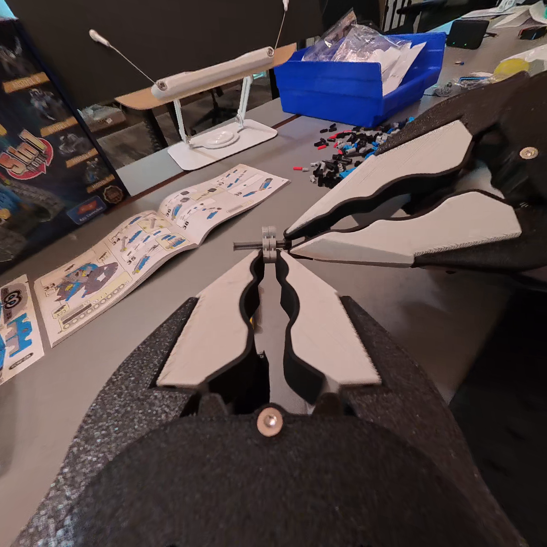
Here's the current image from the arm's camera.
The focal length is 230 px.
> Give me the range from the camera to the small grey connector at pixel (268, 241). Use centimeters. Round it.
13 cm
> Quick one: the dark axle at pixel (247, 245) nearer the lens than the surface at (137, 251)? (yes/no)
yes
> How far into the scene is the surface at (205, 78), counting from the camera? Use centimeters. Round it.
36 cm
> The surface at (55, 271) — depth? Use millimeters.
312 mm
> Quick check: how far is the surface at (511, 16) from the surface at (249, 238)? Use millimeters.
1434 mm
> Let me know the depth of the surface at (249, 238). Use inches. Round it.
12 in
